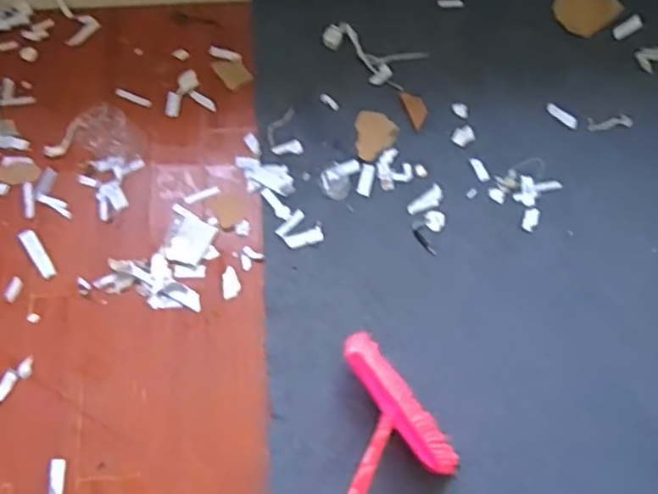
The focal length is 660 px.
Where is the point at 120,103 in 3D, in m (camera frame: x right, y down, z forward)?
(-0.535, -0.367, 1.687)

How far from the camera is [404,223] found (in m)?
1.554

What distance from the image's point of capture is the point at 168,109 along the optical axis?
1665 millimetres

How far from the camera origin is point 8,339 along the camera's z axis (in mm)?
1446

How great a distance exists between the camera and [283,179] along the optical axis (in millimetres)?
1586

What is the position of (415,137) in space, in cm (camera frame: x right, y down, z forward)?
(21.5, -27.4, 163.8)

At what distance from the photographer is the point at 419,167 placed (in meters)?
1.608

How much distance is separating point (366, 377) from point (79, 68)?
3.645 ft

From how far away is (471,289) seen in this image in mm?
1481

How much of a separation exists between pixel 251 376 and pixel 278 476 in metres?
0.217

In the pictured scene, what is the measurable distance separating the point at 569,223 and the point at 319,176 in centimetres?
60.6

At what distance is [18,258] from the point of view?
150.6 cm

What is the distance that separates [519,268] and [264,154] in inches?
26.23

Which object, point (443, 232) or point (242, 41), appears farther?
point (242, 41)

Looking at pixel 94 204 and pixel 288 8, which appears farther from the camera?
pixel 288 8

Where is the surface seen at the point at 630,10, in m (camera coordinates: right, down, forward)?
(0.814, -0.638, 1.773)

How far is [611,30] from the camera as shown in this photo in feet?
5.765

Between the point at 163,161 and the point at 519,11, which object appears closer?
the point at 163,161

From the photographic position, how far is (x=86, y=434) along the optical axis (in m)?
1.388

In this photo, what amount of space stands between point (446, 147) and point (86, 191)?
0.882 metres

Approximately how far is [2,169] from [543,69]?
4.591 feet
